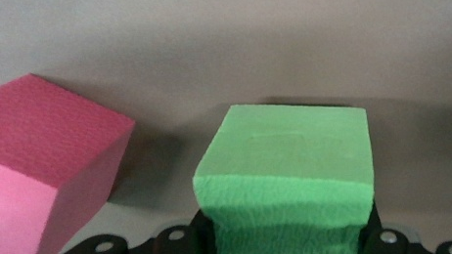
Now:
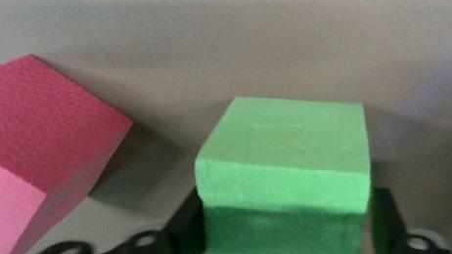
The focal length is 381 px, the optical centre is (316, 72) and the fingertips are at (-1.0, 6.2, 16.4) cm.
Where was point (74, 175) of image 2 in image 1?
[85, 173]
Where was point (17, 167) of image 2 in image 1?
[27, 169]
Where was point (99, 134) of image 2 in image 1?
[103, 135]
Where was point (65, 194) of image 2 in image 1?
[81, 192]
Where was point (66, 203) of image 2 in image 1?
[83, 203]
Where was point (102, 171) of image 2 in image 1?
[115, 173]
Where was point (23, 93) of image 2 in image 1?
[27, 107]
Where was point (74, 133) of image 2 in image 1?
[79, 136]
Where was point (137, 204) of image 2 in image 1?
[154, 202]
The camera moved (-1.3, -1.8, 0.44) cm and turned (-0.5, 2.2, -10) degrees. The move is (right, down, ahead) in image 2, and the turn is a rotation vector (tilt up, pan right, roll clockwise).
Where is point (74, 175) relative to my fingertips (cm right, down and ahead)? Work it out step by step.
Match in image 1: (85, 173)
Lens distortion: small
Without the rotation = (85, 173) rotated by (0.5, -2.2, 10) degrees = (51, 128)
Disparity in y = 128 - 175 = -47 px
Pixels from centre = 128 - 72 = 56 px
Depth = (focal length * move down - pixels from centre * move ahead) / disparity = (381 * (-1.8) - 56 * 0.44) / (-47) = (-685.8 - 24.64) / (-47) = -710.44 / (-47) = 15.1 cm
Right of the camera = (x - centre x) * depth / focal length = (74 - 316) * 15.1 / 381 = -9.6 cm
Down from the camera = (y - centre y) * depth / focal length = (175 - 72) * 15.1 / 381 = 4.1 cm
Offset = (right, down, depth) - fingertips = (-9.6, 4.1, 15.1) - (-1.0, 6.2, 16.4) = (-8.6, -2.1, -1.3) cm
Between the fingers? no
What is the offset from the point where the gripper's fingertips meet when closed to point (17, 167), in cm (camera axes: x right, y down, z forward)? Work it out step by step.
Match in image 1: (27, 169)
Lens distortion: small
Without the rotation = (27, 169) rotated by (0.5, -2.2, 10) degrees = (-9, 114)
Disparity in y = 114 - 167 = -53 px
Pixels from centre = 114 - 72 = 42 px
Depth = (focal length * move down - pixels from centre * move ahead) / disparity = (381 * (-1.8) - 42 * 0.44) / (-53) = (-685.8 - 18.48) / (-53) = -704.28 / (-53) = 13.3 cm
Right of the camera ≈ -10.6 cm
Down from the camera ≈ 3.4 cm
Offset = (right, down, depth) - fingertips = (-10.6, 3.4, 13.3) - (-1.0, 6.2, 16.4) = (-9.6, -2.8, -3.1) cm
Between the fingers? no
